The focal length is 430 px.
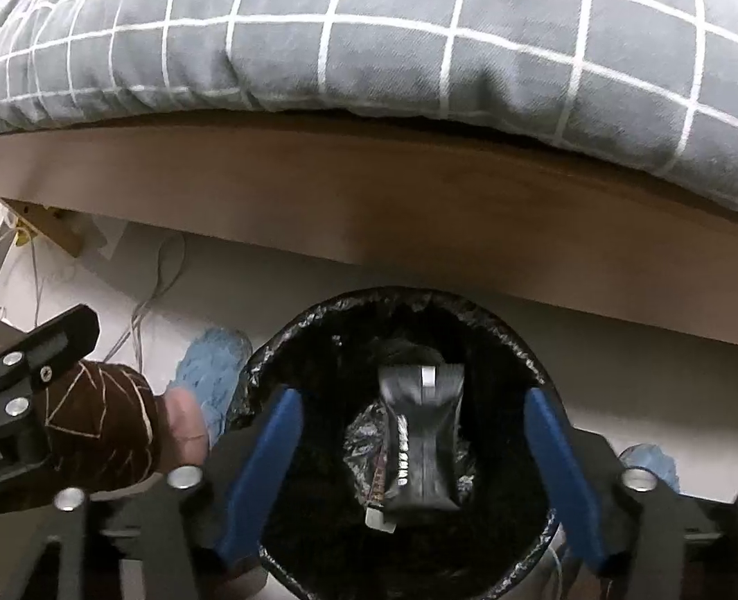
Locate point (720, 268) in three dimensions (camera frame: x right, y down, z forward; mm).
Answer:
(219, -18, 202)

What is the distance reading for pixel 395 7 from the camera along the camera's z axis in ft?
0.445

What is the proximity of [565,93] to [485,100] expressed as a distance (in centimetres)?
3.1

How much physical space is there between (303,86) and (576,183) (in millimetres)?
139

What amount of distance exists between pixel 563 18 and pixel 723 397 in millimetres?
638

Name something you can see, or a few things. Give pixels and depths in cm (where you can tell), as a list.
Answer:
- black bag (296, 339): 36.1 cm
- black snack packet (421, 440)

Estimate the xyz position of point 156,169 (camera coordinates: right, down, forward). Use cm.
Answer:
(-17.4, -10.3, 30.5)

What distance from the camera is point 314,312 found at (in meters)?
0.361

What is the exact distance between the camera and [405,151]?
213 mm

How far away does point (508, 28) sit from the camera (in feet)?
0.418

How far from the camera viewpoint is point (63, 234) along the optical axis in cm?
73.4

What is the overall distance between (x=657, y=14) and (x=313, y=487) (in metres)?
0.483

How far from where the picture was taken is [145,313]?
690 millimetres

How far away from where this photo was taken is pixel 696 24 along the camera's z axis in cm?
10.3

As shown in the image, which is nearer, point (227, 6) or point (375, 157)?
point (227, 6)

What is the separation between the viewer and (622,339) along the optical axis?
21.18 inches

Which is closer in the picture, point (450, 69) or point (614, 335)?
point (450, 69)

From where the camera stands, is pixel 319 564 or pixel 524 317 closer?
pixel 319 564
